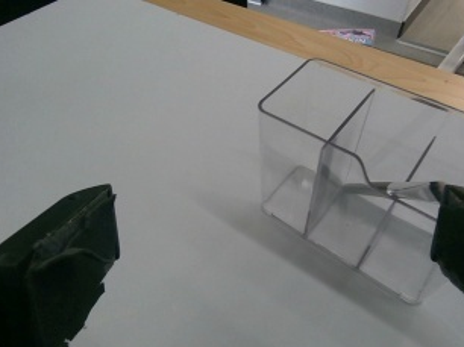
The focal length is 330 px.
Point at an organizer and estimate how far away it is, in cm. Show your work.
Pixel: (390, 140)
Edges: (327, 248), (422, 97)
Apparent size = sqrt((422 - 327)^2 + (248 - 97)^2) = 178 px
True size ≈ 11.1 cm
Depth = focal length * true size / apparent size = 330 * 11.1 / 178 = 20.6 cm
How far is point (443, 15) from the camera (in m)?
1.649
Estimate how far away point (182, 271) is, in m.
0.232
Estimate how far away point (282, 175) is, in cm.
20.5
